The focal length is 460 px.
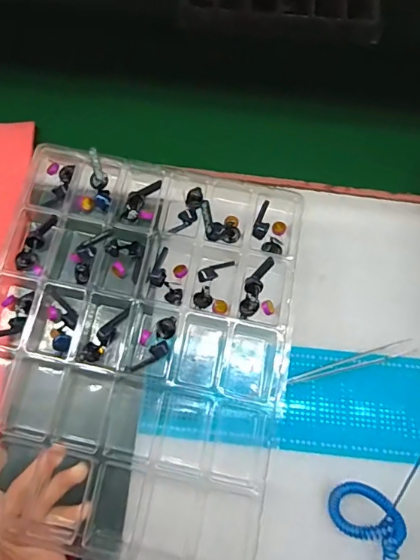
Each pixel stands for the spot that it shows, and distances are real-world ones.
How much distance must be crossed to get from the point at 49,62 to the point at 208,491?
0.835 metres

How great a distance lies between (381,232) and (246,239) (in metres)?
0.167

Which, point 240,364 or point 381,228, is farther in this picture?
point 381,228

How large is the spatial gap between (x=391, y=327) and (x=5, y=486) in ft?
1.134

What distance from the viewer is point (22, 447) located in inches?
13.52

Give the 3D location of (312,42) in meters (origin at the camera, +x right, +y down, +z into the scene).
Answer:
(0.122, -0.283, 0.539)

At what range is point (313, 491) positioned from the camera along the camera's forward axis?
38.0cm

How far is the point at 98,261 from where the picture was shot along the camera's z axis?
1.165 ft

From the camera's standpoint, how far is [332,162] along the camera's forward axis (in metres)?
0.629

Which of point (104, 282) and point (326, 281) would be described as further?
point (326, 281)

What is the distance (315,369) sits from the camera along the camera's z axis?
405 mm

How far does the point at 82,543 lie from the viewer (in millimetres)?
309

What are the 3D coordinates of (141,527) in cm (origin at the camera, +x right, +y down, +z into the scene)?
(-4.9, 17.5, 33.3)

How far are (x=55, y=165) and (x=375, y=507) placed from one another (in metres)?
0.370

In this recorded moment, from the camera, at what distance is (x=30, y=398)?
0.349 meters

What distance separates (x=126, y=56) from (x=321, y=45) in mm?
456

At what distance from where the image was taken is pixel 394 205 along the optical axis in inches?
18.50

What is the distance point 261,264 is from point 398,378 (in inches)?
6.18

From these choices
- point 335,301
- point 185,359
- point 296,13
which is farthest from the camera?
point 296,13

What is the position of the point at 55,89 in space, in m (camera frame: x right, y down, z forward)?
(-0.309, -0.382, 0.879)

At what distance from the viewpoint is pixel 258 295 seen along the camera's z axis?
378mm

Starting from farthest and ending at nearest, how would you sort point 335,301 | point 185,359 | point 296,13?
point 296,13 > point 335,301 > point 185,359

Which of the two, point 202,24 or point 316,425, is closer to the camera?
point 316,425
